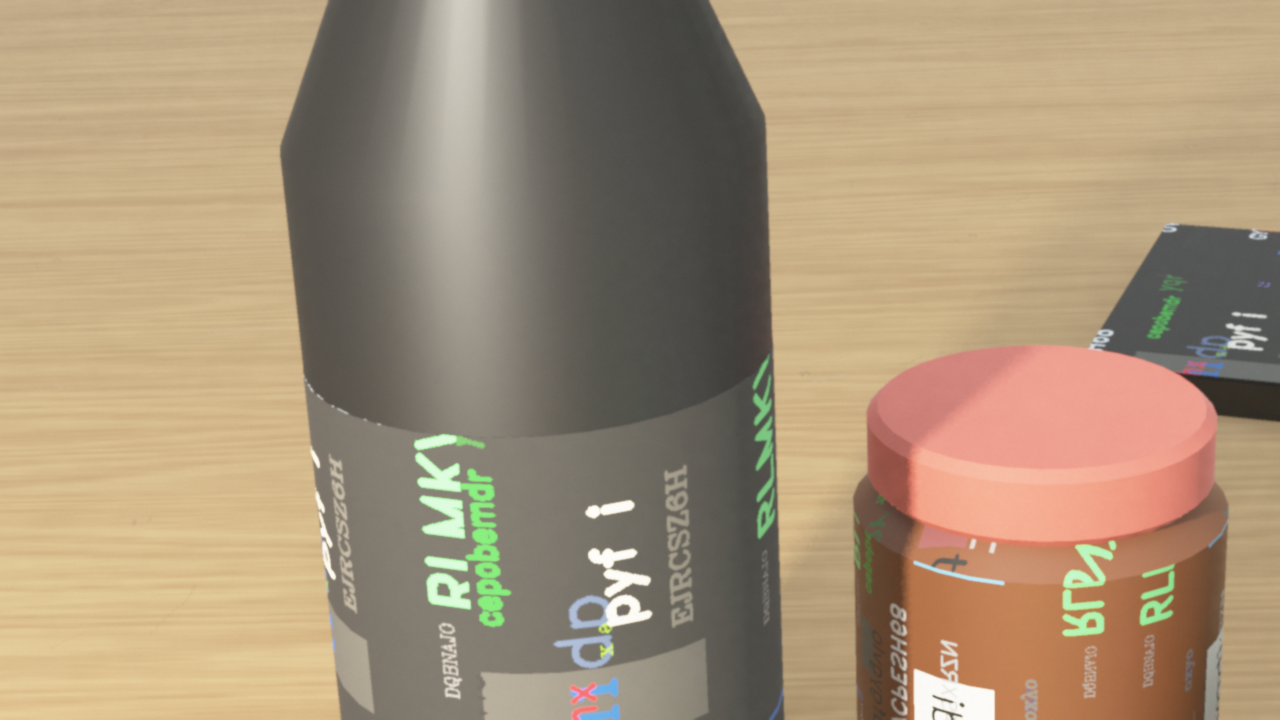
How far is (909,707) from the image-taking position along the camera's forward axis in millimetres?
428

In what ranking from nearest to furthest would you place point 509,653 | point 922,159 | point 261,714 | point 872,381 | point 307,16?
point 509,653
point 261,714
point 872,381
point 922,159
point 307,16

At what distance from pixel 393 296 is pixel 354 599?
5.6 cm

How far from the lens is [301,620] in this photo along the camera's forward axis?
24.15 inches

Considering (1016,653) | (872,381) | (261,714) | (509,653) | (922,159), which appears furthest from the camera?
(922,159)

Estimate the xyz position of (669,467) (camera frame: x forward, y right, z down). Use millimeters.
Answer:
(345, 4, 16)

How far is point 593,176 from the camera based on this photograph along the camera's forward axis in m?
0.33

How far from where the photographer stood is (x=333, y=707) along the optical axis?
0.57 meters

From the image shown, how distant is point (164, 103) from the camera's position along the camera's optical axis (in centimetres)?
114.4

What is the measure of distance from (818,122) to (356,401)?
28.57 inches

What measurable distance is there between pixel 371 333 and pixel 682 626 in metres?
0.07

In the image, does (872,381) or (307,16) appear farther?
(307,16)

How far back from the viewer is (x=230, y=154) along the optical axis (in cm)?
105.0

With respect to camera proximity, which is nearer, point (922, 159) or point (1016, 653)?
point (1016, 653)

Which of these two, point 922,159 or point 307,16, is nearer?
point 922,159

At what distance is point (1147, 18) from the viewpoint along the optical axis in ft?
3.98

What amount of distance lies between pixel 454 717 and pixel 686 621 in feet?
0.13

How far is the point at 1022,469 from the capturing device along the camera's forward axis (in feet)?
1.32

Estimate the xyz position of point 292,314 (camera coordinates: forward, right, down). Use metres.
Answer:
(0.842, -0.127, -0.017)

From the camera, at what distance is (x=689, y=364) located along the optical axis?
13.48 inches

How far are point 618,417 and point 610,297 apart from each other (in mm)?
19

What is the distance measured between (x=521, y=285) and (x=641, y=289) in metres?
0.02

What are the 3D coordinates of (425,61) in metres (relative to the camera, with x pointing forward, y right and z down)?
(0.327, -0.031, -0.043)
